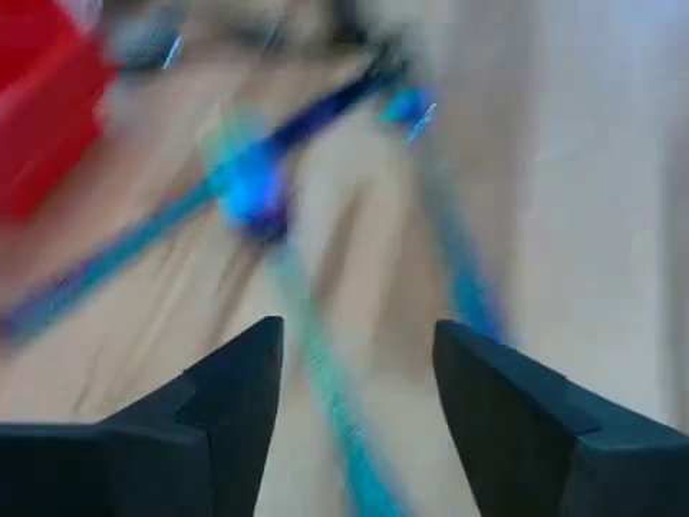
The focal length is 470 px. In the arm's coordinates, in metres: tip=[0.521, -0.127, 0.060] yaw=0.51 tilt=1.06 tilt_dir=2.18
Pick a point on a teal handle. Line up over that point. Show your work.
Teal handle: at (332, 388)
Going straight down, the gripper lands at: (376, 424)
Gap right in the picture ≈ -0.013 m
Gap up in the picture ≈ 0.013 m
Picture right, in the arm's axes = (cos(yaw), sin(yaw)) = (cos(0.51), sin(0.51)) = (0.873, 0.488)
Picture up, in the arm's axes = (-sin(yaw), cos(yaw)) = (-0.488, 0.873)
Move = gap right × picture right + gap up × picture up = -0.013 × (0.873, 0.488) + 0.013 × (-0.488, 0.873) = (-0.018, 0.005) m
Target = tip + move = (0.521, -0.127) + (-0.018, 0.005) = (0.503, -0.122) m
Distance to move = √((-0.018)² + 0.005²) = 0.019 m
Lined up before the move (within 0.02 m)? 0.019 < 0.02, so yes
